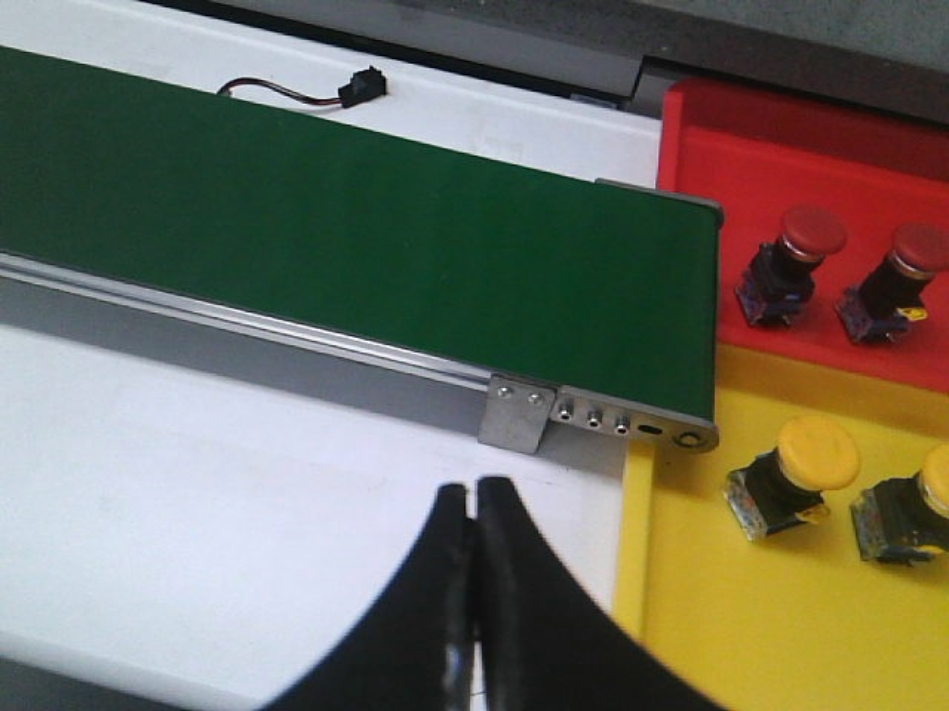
Which way and how far, horizontally and vertically, to line the fingers up with the yellow tray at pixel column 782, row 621, in metres? Leave out the unit. Use signs: + is left and up.
-0.150, -0.188
how far left-right is the red button at pixel column 816, row 230 relative to the hand
Give it in metres. Leave out the unit. Count left as positive.
-0.192
left shift needed to align gripper with the yellow button at pixel column 819, row 455?
Nope
